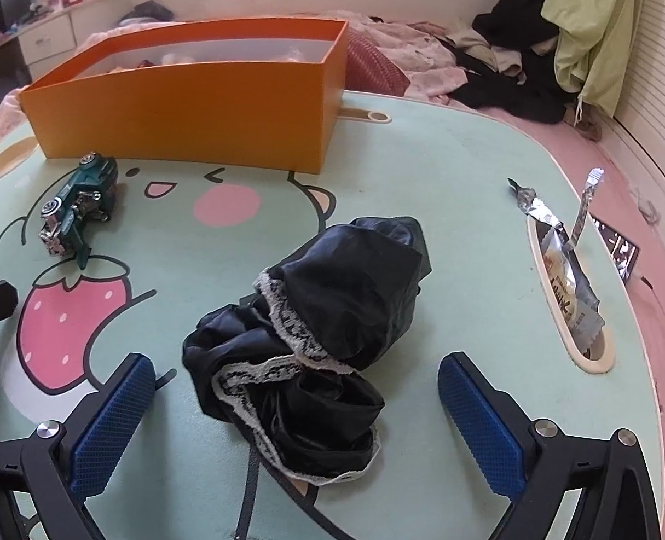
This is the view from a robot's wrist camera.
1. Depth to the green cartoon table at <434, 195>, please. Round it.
19 cm
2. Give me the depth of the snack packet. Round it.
14 cm
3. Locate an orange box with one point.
<198, 107>
